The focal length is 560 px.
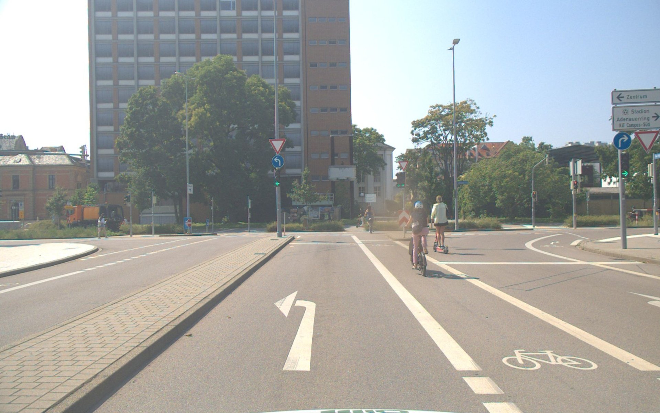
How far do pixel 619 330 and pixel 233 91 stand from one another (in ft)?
201

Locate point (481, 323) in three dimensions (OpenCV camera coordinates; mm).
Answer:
(1982, 1555, 7547)

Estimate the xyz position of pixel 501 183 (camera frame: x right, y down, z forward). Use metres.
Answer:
(16.56, -1.91, 55.57)

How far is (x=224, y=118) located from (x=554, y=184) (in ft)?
123

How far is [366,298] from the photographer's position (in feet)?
31.1

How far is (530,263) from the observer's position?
51.5 ft

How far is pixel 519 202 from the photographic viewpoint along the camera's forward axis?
196ft

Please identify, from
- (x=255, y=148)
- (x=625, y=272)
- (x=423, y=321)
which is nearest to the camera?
(x=423, y=321)

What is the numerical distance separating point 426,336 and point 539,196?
51580 millimetres

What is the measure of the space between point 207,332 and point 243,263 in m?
7.00

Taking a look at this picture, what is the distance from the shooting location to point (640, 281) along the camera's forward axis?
11848 millimetres

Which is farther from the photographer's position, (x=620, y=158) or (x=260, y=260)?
(x=620, y=158)

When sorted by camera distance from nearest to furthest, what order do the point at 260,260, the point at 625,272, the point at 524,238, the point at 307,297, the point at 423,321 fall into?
the point at 423,321
the point at 307,297
the point at 625,272
the point at 260,260
the point at 524,238

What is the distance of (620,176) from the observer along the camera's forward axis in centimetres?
5867

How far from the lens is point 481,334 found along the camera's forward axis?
6951 mm

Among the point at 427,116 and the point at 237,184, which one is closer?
the point at 237,184

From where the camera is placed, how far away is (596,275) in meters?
12.9

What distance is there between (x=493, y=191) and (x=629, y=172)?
1412 centimetres

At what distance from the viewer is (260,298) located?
30.9 ft

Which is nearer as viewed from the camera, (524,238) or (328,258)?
(328,258)

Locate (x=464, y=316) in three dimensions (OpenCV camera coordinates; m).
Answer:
(1.87, 1.56, 8.06)

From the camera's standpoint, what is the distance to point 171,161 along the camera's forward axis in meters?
62.8

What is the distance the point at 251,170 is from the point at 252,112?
23.5ft
